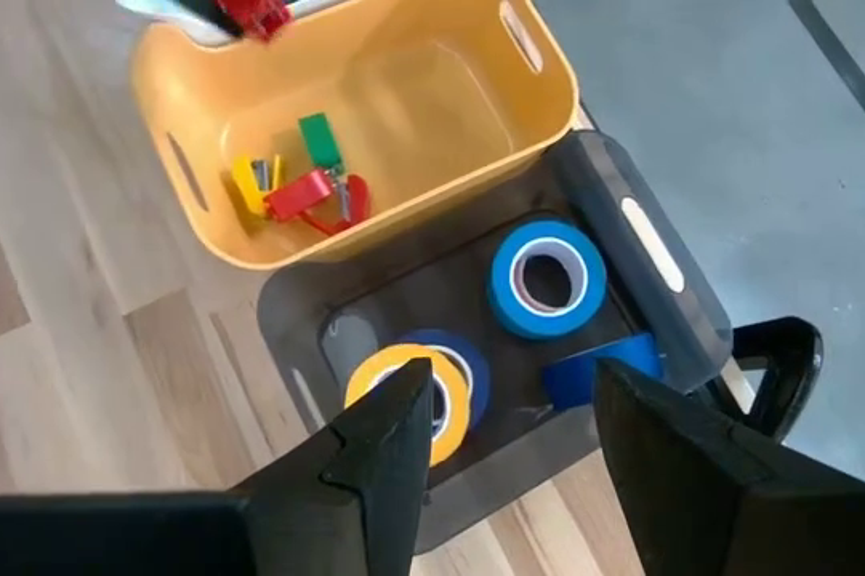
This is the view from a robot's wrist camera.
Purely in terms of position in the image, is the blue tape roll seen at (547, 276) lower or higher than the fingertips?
Higher
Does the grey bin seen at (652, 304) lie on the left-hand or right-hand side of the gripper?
Right
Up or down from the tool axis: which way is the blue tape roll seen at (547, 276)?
Down
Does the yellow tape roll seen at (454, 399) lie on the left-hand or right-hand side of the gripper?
Left
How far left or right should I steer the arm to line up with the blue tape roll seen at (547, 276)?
3.5 cm to the right
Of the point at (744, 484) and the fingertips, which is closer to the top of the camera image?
The fingertips
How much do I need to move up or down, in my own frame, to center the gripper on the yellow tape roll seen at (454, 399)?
8.6 cm down
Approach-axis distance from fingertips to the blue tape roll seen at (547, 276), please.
~19.6 cm
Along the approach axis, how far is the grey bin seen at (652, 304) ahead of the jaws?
~18.0 cm
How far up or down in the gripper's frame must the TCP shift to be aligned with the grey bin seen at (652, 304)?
5.9 cm down
